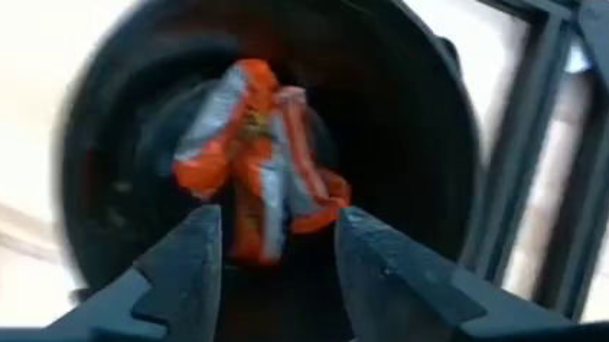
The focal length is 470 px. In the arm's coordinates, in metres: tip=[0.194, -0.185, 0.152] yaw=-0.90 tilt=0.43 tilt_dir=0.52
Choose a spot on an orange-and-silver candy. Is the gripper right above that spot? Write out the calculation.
Orange-and-silver candy: at (256, 175)
Where the gripper would land: (248, 206)
Offset right in the image ≈ 0.004 m
Offset up in the image ≈ 0.016 m
Image right, in the arm's axes = (cos(yaw), sin(yaw)) = (cos(-0.90), sin(-0.90)) = (0.622, -0.783)
Image up, in the arm's axes = (-sin(yaw), cos(yaw)) = (0.783, 0.622)
Move = offset right * image right + offset up * image up = 0.004 * (0.622, -0.783) + 0.016 * (0.783, 0.622) = (0.015, 0.007) m
New position = tip + move = (0.194, -0.185) + (0.015, 0.007) = (0.209, -0.178) m
Length of the move = sqrt(0.015^2 + 0.007^2) = 0.017 m
Lined up (within 0.02 m)? 0.017 < 0.02, so yes
